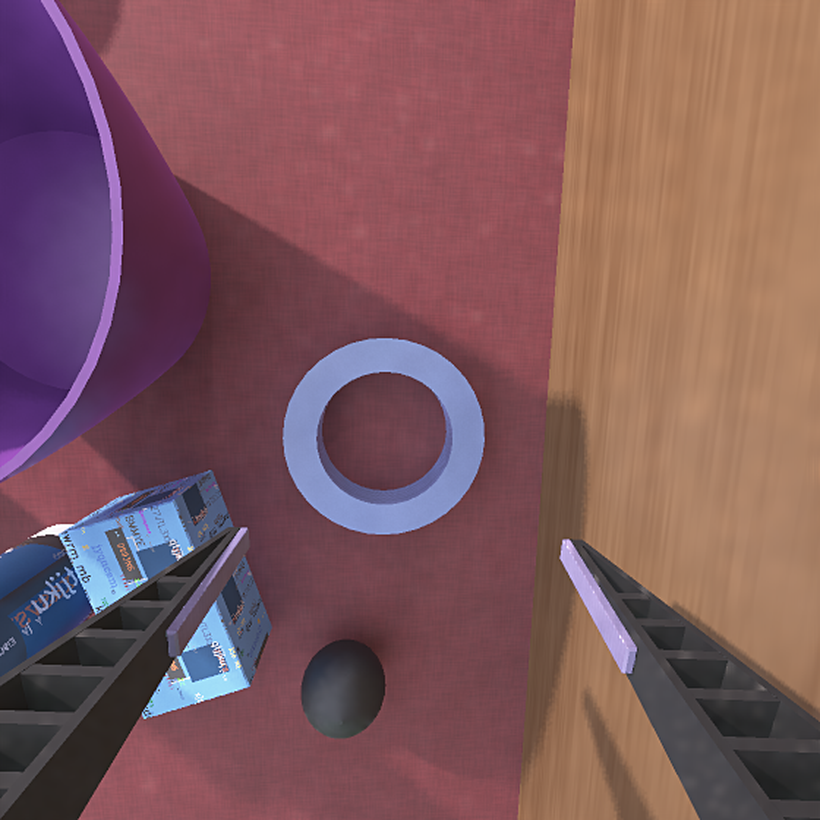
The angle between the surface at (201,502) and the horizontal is 90 deg.
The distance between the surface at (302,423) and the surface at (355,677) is 5.8 in.
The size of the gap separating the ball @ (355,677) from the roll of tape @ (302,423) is 2.9 in.
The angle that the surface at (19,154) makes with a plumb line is 90 deg.
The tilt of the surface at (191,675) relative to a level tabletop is 0 deg.
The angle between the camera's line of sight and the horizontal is 80 deg.
